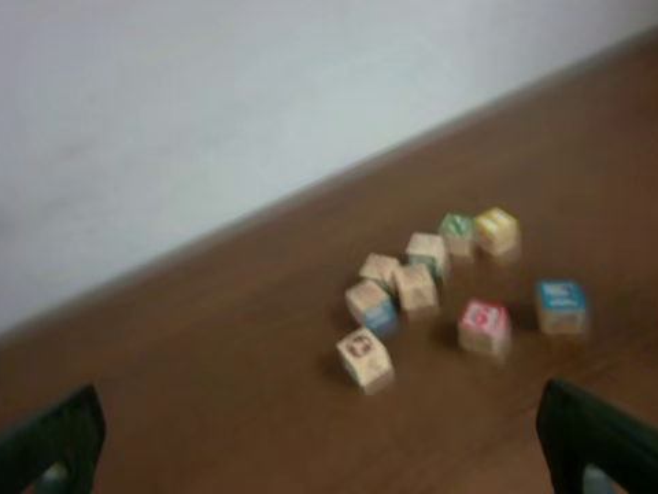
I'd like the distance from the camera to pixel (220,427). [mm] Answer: Estimated at 380 millimeters.
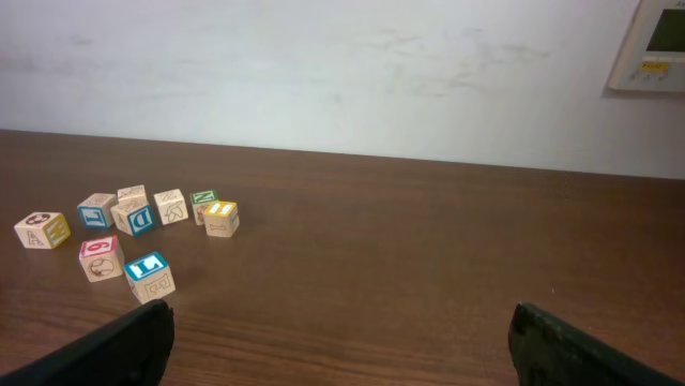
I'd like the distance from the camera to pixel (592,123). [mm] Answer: Estimated at 553 millimeters.
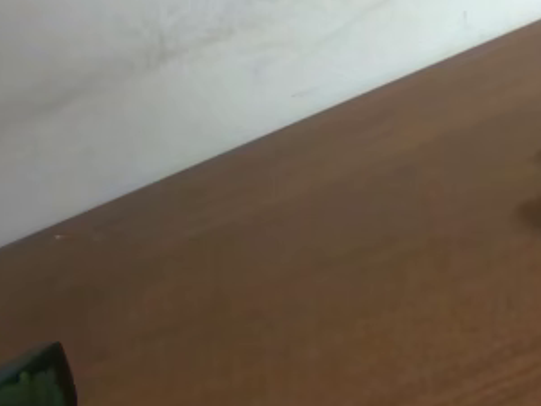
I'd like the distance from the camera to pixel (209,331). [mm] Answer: Estimated at 421 millimeters.
